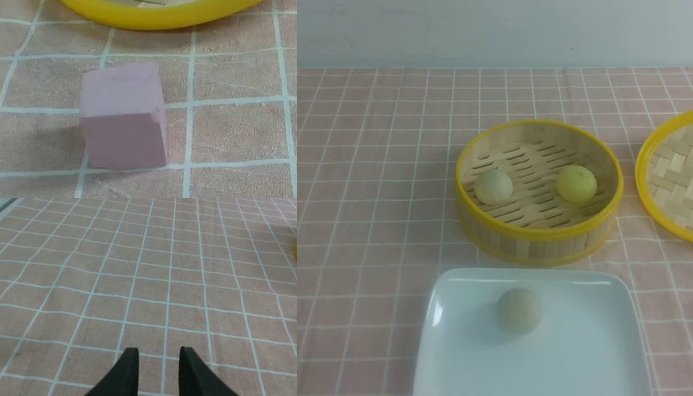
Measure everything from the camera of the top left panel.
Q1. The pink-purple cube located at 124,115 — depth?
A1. Approx. 26.1 centimeters.

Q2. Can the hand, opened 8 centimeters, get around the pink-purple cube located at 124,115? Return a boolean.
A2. True

